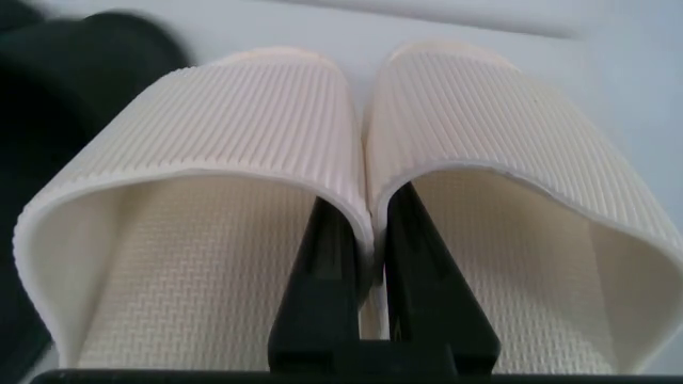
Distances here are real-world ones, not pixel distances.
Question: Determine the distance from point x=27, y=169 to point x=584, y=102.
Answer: ~20.8 in

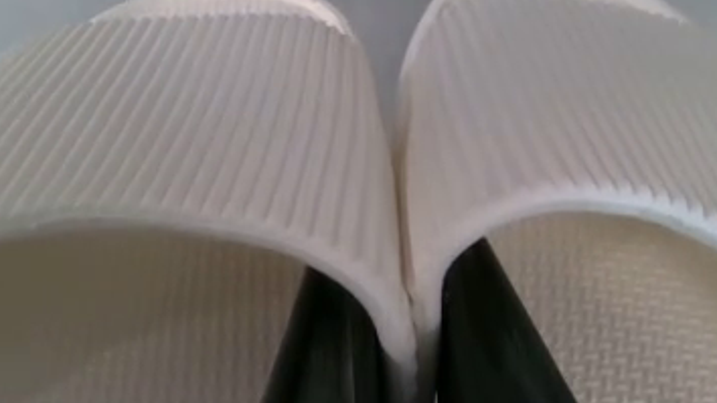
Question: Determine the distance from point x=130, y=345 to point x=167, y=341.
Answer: ~0.3 in

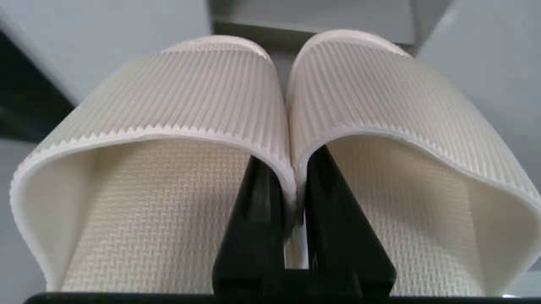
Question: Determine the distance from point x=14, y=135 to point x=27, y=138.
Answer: ~1.1 in

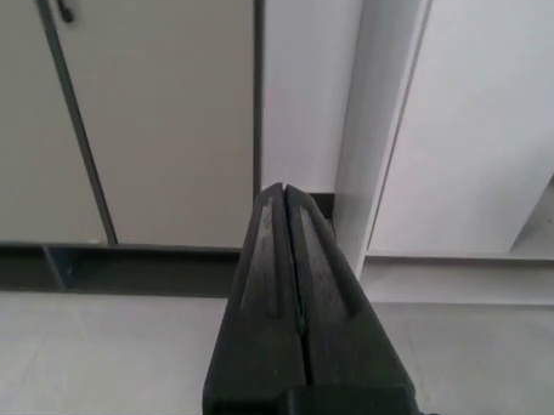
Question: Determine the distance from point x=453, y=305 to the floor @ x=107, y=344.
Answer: ~29.5 in

